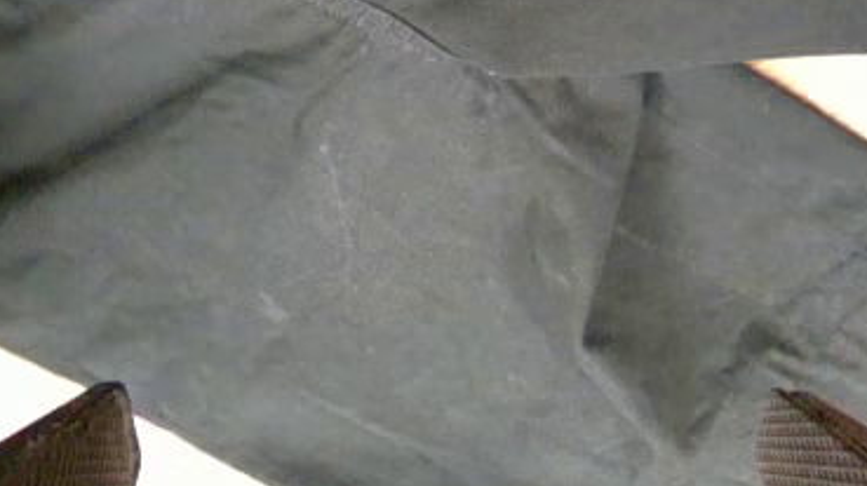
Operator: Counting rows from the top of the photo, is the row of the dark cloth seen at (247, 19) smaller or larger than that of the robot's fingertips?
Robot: smaller
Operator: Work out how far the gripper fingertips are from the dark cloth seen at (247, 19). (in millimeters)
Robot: ~205 mm
